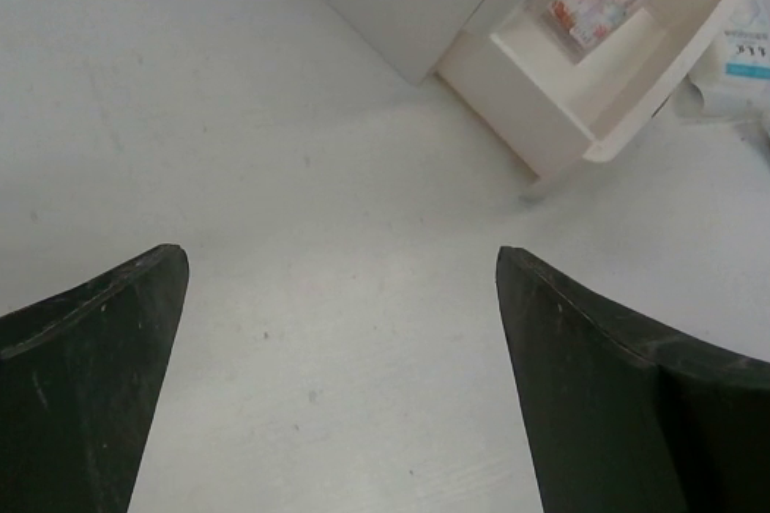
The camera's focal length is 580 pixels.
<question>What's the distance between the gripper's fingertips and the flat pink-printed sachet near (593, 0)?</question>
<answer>Roughly 447 millimeters.</answer>
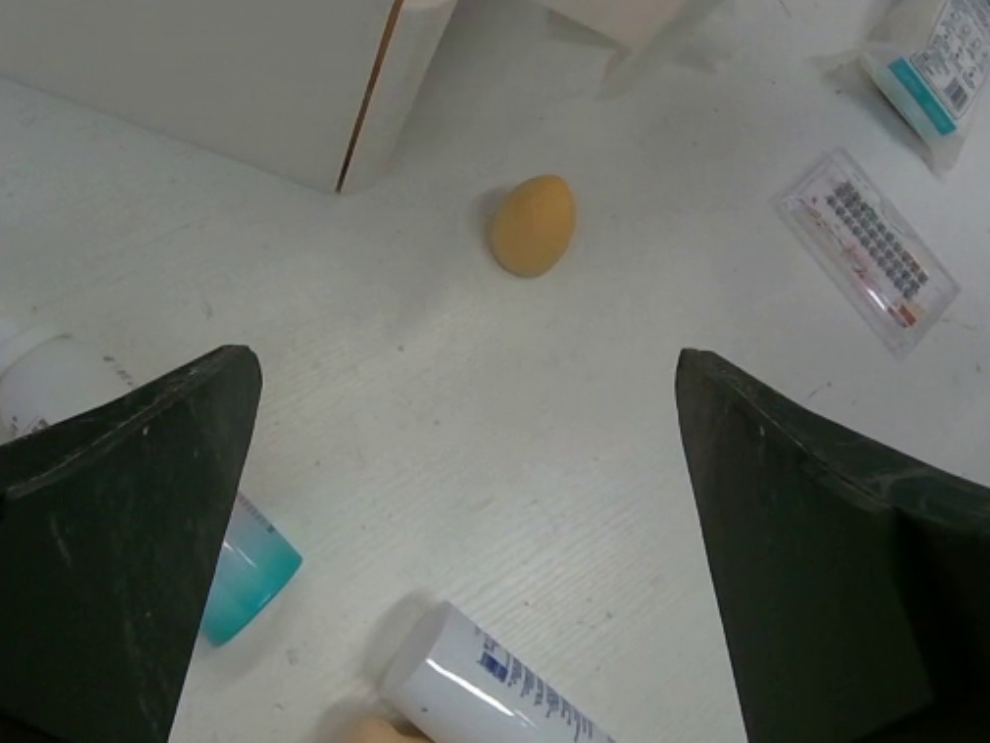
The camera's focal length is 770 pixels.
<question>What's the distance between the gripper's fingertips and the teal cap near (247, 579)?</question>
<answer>Roughly 180 millimeters.</answer>
